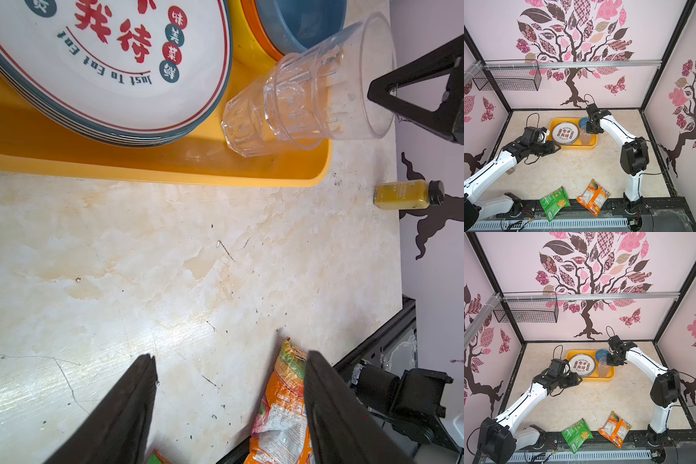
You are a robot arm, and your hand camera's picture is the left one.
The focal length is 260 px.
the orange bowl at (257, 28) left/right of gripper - right
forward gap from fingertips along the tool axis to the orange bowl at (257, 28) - 9.0 inches
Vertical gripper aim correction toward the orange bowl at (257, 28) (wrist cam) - up
